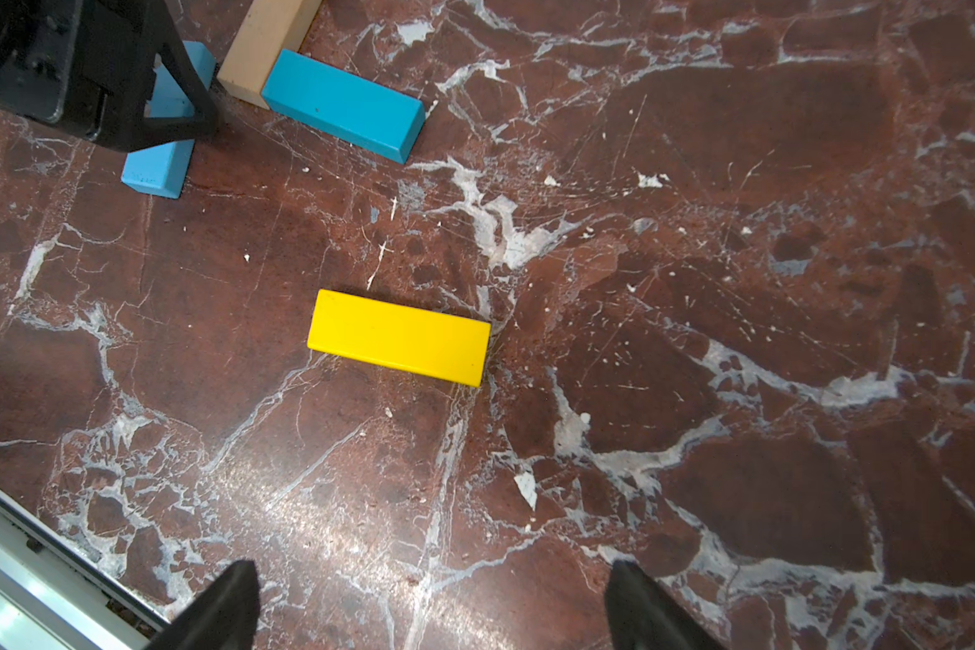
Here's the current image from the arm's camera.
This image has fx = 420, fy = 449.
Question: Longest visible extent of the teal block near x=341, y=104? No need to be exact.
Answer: I'd put the teal block near x=341, y=104 at 9 cm.

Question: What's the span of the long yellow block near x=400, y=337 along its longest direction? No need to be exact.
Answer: 9 cm end to end.

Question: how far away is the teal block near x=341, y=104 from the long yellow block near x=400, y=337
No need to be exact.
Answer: About 13 cm.

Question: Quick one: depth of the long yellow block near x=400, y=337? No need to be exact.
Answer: Roughly 21 cm.

